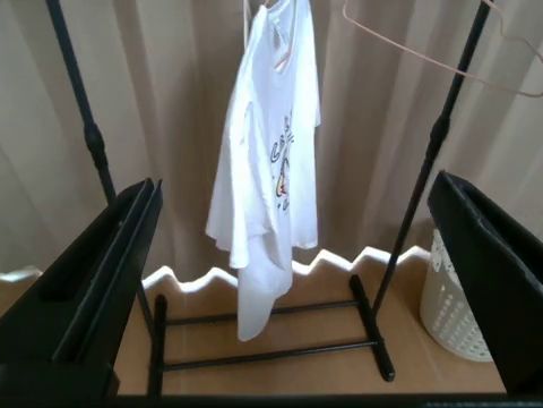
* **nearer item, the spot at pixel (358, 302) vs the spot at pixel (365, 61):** The spot at pixel (365, 61).
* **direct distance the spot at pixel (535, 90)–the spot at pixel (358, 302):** 89.4 cm.
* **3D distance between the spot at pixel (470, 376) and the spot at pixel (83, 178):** 137.7 cm.
